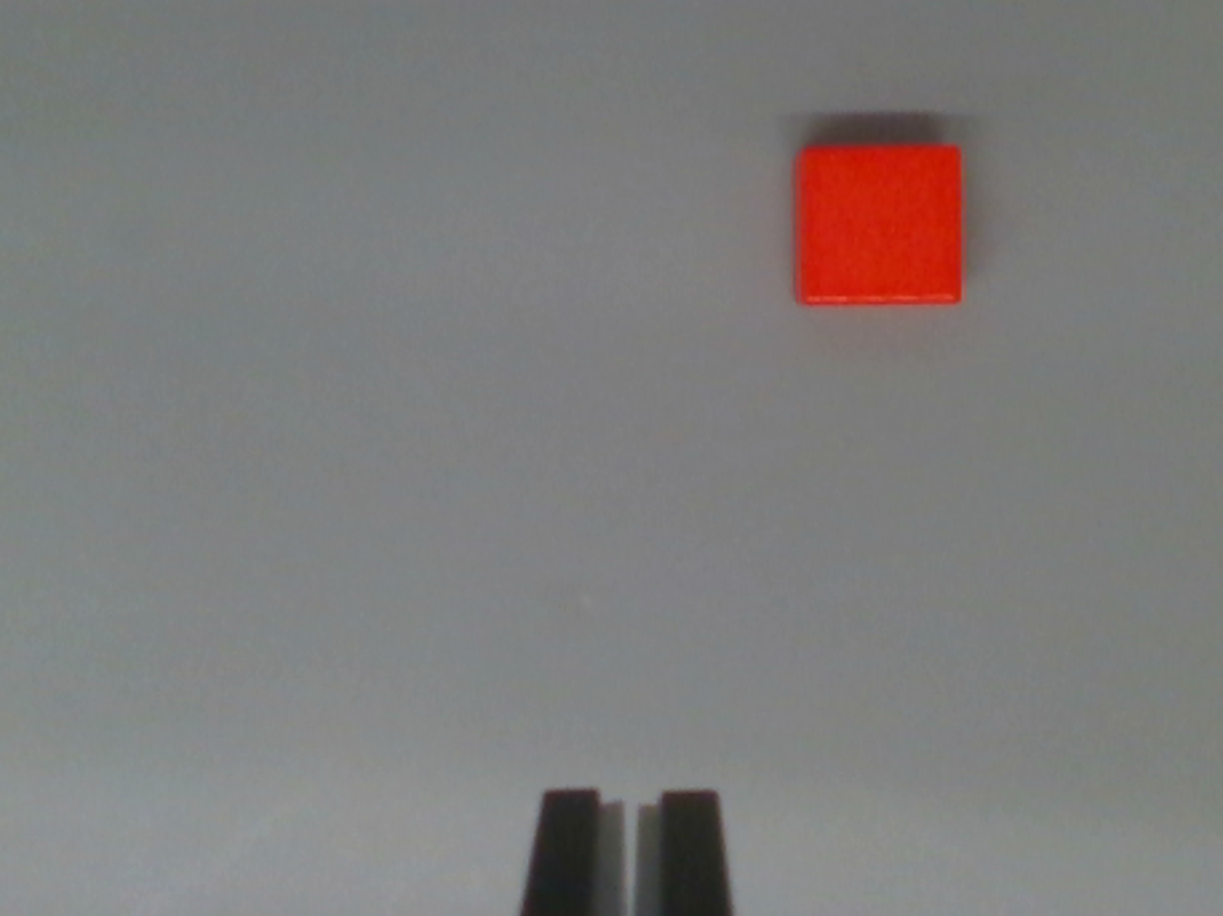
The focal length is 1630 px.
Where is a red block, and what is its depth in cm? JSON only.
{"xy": [877, 206], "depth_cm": 45.3}
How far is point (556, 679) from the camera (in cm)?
46.7
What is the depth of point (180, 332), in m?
0.467
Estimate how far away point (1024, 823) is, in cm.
47.0
